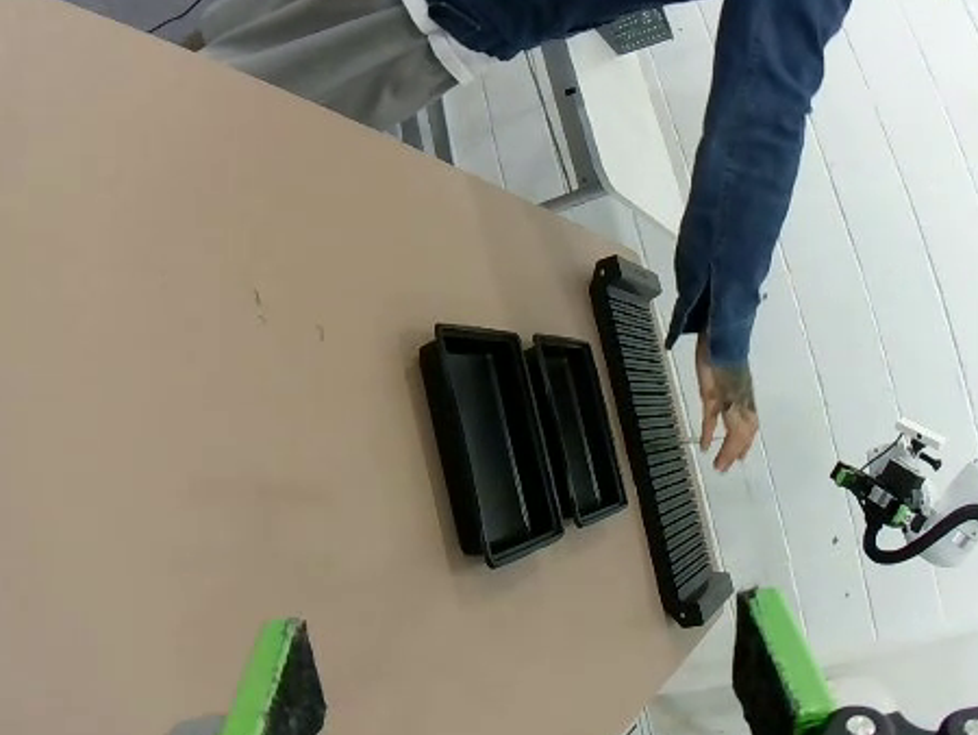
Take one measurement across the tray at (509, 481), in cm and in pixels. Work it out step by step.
Actual span: about 18.9 cm
Opposite edges: (465, 326), (516, 557)
Span in the image = sqrt((516 - 465)^2 + (557 - 326)^2) = 237 px
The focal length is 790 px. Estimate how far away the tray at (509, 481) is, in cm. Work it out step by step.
Depth = focal length * actual span / span in the image = 790 * 18.9 / 237 = 63.0 cm
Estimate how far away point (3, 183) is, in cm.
30.5
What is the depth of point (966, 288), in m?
1.811
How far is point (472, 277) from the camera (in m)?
0.715
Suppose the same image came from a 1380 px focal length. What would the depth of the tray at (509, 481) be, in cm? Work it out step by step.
Depth = focal length * actual span / span in the image = 1380 * 18.9 / 237 = 110.1 cm
